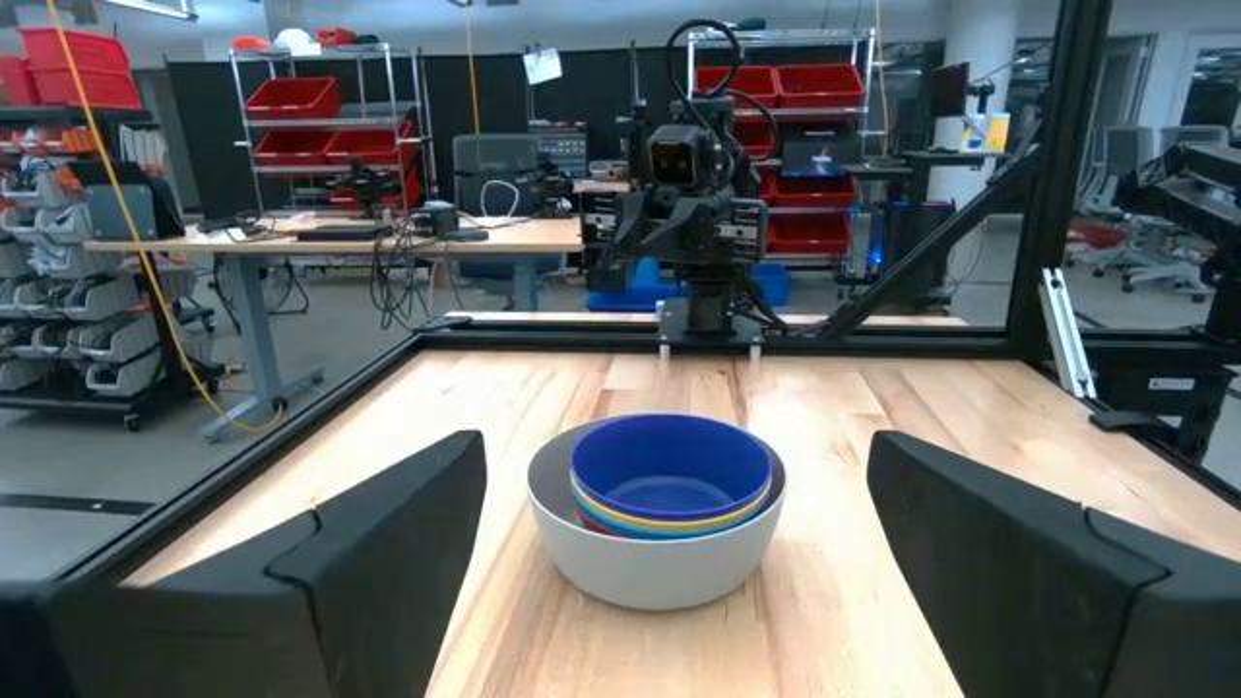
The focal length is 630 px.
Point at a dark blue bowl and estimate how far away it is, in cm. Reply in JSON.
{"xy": [666, 466], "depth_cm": 43.9}
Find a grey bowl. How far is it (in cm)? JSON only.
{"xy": [648, 574], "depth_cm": 32.5}
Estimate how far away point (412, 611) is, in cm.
7.8
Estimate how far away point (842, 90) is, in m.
3.619
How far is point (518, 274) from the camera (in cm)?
249.0
